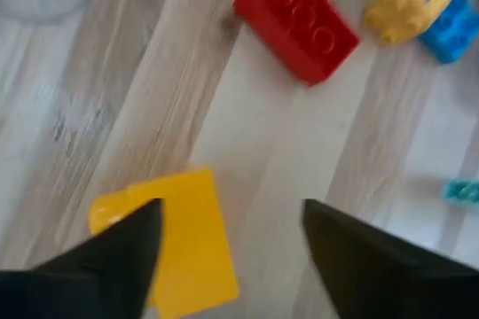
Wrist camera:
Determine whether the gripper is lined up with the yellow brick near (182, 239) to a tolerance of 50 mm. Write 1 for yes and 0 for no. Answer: 1
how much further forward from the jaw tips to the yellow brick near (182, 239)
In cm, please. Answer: 1.1 cm
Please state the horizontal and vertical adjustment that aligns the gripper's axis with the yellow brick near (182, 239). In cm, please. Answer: 2.3 cm left / 2.1 cm down
